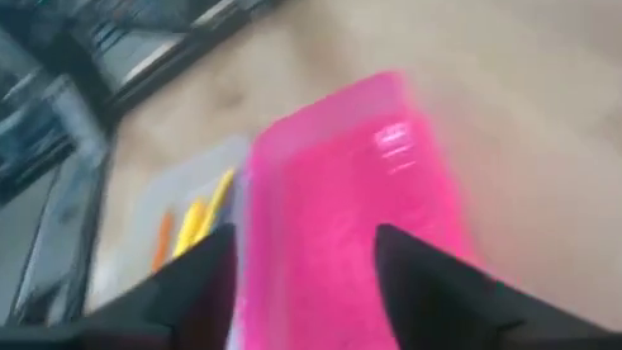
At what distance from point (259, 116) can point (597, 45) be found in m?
0.296

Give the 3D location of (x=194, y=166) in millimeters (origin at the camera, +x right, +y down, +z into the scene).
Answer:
(-130, -9, 441)

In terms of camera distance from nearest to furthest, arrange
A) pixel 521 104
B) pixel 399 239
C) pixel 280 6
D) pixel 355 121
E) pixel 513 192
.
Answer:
pixel 399 239, pixel 513 192, pixel 521 104, pixel 355 121, pixel 280 6

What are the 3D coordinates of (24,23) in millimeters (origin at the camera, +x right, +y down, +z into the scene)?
(-417, -221, 550)

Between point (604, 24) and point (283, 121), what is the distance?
253 mm

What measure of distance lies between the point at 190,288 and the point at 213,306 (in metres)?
0.012

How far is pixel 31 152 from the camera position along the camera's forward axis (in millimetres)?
681

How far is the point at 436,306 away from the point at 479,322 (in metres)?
0.012

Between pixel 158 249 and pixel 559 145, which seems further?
pixel 158 249

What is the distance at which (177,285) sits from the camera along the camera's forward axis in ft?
0.219

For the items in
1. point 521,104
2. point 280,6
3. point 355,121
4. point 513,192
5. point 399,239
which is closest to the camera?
point 399,239

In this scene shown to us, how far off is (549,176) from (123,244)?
1.259ft

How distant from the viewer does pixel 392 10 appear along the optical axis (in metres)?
0.446

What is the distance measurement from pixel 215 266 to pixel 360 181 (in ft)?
0.799

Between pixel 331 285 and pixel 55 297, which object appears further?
pixel 55 297

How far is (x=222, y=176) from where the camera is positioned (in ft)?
1.304

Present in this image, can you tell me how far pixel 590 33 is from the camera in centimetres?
30.6

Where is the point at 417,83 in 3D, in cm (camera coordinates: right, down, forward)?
(8.9, -7.8, 35.6)

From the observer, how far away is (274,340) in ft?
0.845

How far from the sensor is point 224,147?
0.439m

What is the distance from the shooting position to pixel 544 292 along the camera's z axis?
20.9 centimetres

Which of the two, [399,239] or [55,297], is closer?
[399,239]

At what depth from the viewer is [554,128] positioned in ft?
0.880
